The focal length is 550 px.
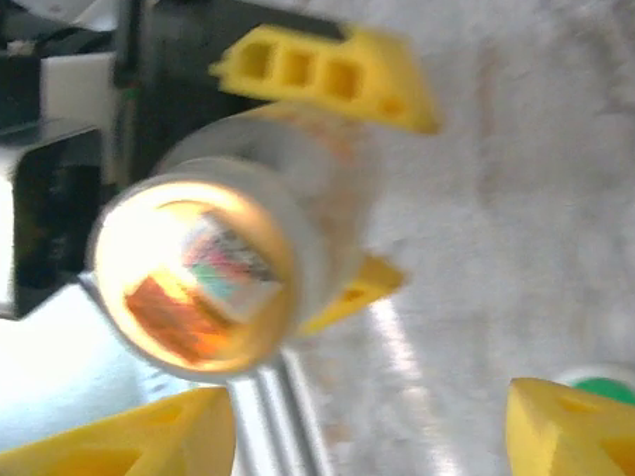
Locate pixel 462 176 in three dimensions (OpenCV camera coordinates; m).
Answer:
(0.095, -0.040, 0.351)

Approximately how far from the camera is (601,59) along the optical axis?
31.4 centimetres

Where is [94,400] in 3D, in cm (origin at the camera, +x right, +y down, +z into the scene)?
(-19.3, 14.2, 50.4)

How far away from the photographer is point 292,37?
149 millimetres

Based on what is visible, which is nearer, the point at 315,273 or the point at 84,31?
the point at 315,273

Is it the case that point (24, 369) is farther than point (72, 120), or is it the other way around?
point (24, 369)

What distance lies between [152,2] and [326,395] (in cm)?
28.2

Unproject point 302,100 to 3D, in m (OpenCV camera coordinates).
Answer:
(-0.004, -0.039, 0.155)

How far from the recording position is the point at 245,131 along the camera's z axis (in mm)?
123

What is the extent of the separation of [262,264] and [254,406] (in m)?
0.337

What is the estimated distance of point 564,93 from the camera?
32.4 centimetres

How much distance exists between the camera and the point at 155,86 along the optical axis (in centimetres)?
16.8

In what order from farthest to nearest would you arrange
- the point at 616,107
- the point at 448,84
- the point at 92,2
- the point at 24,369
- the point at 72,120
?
1. the point at 92,2
2. the point at 24,369
3. the point at 448,84
4. the point at 616,107
5. the point at 72,120

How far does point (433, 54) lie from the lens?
1.246 feet

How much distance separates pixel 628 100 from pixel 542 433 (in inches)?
11.53

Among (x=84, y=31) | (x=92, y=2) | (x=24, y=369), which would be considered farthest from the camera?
(x=92, y=2)

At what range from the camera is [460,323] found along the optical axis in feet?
1.100

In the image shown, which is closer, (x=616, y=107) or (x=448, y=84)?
(x=616, y=107)

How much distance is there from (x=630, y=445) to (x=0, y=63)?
0.454 feet

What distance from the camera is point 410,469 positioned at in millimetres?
336

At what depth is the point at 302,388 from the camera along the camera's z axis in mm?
389

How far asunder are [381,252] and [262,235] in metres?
0.285

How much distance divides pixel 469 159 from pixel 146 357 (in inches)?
11.30
